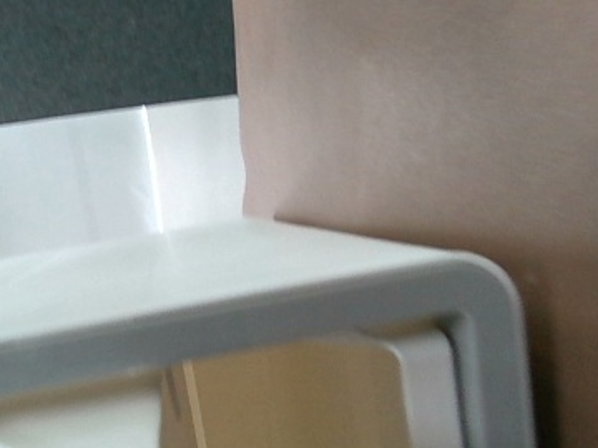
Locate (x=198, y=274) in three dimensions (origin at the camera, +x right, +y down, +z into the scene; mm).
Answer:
(-28, 14, 177)

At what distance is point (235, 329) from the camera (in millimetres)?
134

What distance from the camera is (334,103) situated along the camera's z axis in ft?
0.96

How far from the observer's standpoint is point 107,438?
116 millimetres

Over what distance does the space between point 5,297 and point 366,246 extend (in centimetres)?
11.8

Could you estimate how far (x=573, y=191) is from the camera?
0.460 feet

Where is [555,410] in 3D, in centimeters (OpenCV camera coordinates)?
(5.9, 4.4, 15.5)

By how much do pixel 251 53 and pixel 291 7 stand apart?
130 millimetres

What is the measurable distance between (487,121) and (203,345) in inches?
3.62

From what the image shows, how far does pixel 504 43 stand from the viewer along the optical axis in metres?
0.16

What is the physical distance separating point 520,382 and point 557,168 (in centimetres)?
4.8

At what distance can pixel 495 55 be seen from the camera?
163 millimetres

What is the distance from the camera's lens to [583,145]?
5.35 inches

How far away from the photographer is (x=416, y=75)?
0.21 m

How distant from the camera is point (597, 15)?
5.07 inches

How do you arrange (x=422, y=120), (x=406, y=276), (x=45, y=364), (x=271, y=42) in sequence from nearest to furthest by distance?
(x=45, y=364) → (x=406, y=276) → (x=422, y=120) → (x=271, y=42)

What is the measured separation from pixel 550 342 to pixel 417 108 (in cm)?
8.7

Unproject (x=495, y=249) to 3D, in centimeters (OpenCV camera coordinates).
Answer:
(5.0, 0.7, 17.3)

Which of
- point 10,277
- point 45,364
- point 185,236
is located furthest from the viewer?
point 185,236

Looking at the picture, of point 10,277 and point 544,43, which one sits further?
point 10,277

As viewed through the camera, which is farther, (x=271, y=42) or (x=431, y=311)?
(x=271, y=42)

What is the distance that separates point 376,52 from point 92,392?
0.521ft

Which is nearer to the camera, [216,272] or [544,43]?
[544,43]
